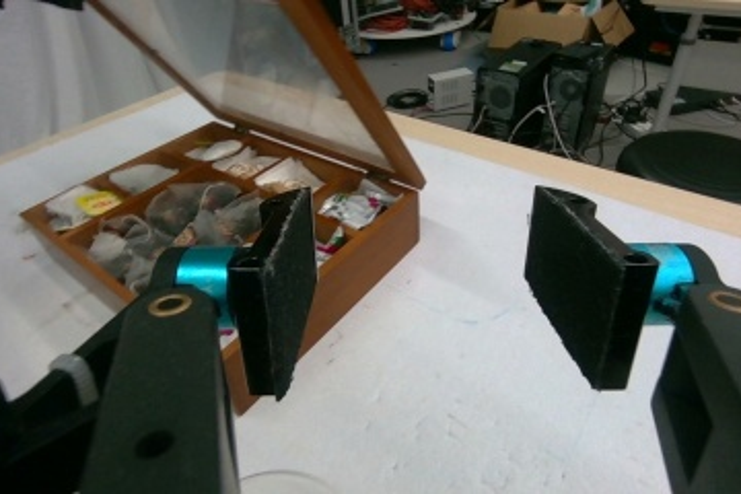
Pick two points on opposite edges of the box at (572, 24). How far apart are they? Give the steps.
Physical size ≈ 73.8 cm
Endpoints: (495, 24), (630, 24)
Size in the image = 630 − 495 = 135 px
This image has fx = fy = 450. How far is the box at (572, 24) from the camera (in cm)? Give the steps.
Distance from the camera = focal length × physical size / size in the image = 450 × 73.8 / 135 = 246.0 cm
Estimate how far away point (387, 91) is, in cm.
235.7
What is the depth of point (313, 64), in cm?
24.9
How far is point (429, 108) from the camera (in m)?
2.140
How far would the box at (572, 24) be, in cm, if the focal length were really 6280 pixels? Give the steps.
Distance from the camera = focal length × physical size / size in the image = 6280 × 73.8 / 135 = 3433.1 cm
